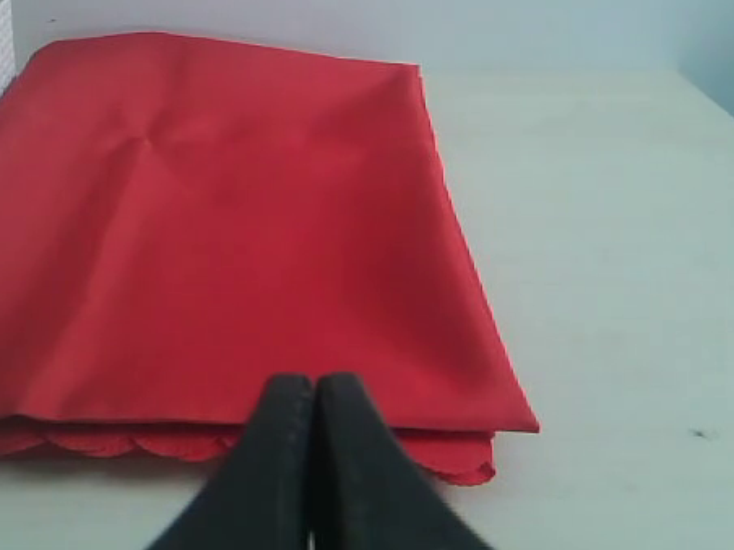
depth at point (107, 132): 51 cm.
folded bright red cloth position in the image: (182, 226)
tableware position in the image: Not found.
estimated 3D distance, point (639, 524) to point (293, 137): 33 cm.
